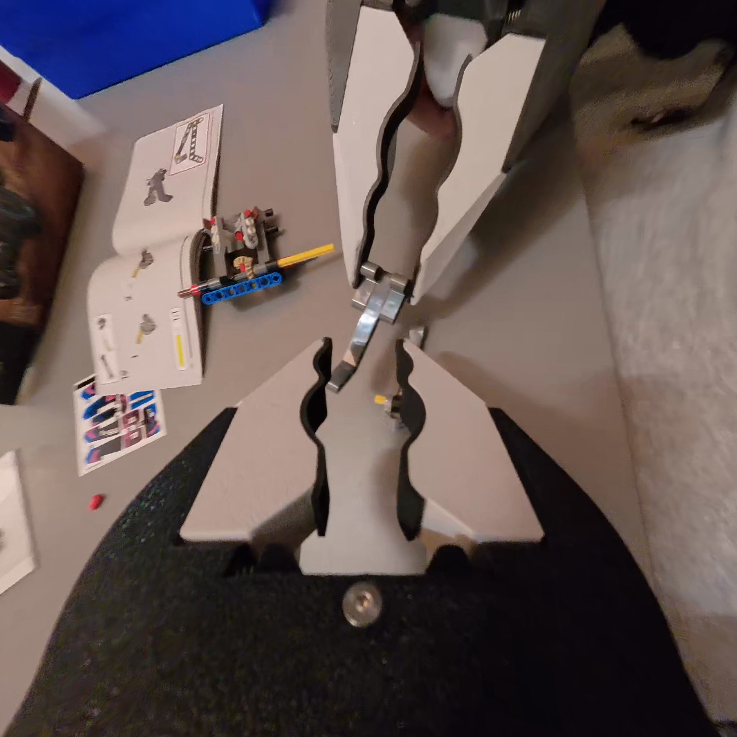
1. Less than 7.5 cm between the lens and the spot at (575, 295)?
No
